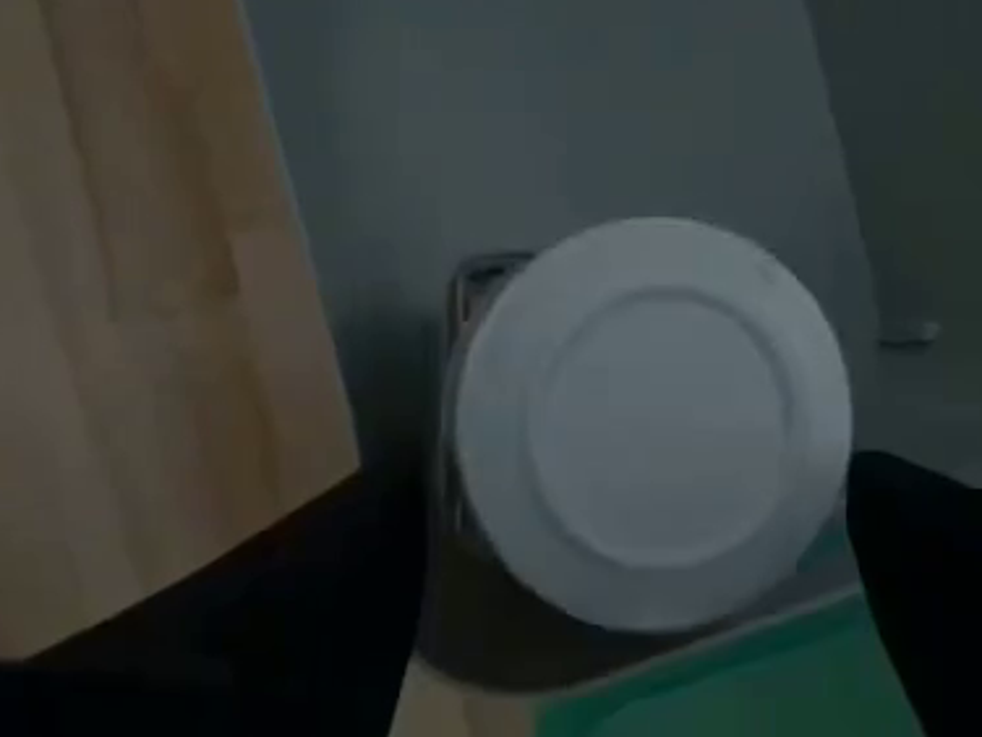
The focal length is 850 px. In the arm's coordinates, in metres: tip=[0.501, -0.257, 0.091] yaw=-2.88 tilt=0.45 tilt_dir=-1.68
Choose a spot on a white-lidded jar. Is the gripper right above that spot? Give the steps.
White-lidded jar: at (651, 427)
Going straight down, the gripper lands at: (655, 481)
Offset right in the image ≈ -0.005 m
Offset up in the image ≈ 0.008 m
Image right, in the arm's axes = (cos(yaw), sin(yaw)) = (cos(-2.88), sin(-2.88)) = (-0.966, -0.259)
Image up, in the arm's axes = (-sin(yaw), cos(yaw)) = (0.259, -0.966)
Move = offset right × image right + offset up × image up = -0.005 × (-0.966, -0.259) + 0.008 × (0.259, -0.966) = (0.007, -0.006) m
Target = tip + move = (0.501, -0.257) + (0.007, -0.006) = (0.508, -0.263) m
Length of the move = √(0.007² + (-0.006)²) = 0.009 m
Lined up (within 0.02 m)? 0.009 < 0.02, so yes
